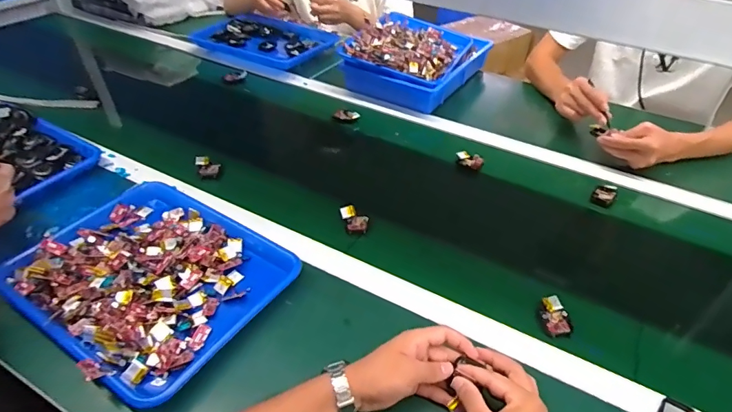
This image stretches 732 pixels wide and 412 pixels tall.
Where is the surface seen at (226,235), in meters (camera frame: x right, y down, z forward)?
(-0.195, 0.043, 0.636)

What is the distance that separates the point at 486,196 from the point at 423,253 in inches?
6.47

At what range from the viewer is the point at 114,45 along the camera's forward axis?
58.74 inches

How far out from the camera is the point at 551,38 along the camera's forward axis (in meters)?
1.01

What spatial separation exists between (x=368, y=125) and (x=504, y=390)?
64.2 cm

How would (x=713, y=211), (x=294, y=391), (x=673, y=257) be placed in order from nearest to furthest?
1. (x=294, y=391)
2. (x=713, y=211)
3. (x=673, y=257)

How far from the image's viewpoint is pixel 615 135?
762mm

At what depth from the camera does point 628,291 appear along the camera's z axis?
3.775 feet

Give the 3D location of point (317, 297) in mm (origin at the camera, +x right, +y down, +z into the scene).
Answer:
(-62, 120, 571)

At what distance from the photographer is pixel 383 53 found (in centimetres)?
95.1

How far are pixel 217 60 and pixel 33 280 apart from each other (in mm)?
727

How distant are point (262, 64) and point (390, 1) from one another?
1.421 ft

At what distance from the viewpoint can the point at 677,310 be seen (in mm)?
1049

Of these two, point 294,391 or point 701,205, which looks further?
point 701,205

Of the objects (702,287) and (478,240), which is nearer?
(478,240)

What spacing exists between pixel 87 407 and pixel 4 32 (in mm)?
1199

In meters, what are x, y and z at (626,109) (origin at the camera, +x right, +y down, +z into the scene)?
(0.619, -0.229, 0.995)

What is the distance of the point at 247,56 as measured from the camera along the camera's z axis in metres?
1.10

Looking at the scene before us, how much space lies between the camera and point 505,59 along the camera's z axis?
2.42m

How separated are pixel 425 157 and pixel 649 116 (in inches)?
22.95

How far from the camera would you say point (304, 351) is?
548 millimetres

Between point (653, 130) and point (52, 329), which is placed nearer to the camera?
point (52, 329)

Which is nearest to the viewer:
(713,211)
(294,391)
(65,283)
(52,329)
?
(294,391)
